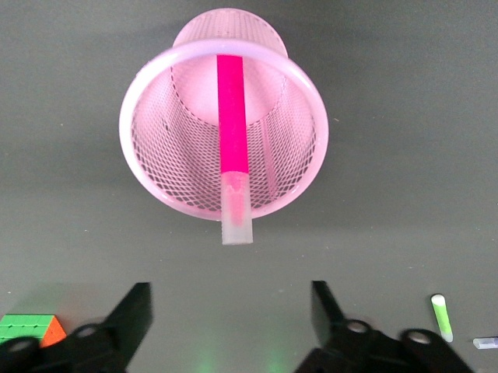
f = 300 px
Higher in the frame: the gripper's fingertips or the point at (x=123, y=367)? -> The gripper's fingertips
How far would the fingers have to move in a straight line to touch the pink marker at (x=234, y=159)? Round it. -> About 8cm
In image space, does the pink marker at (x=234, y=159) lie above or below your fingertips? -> Above
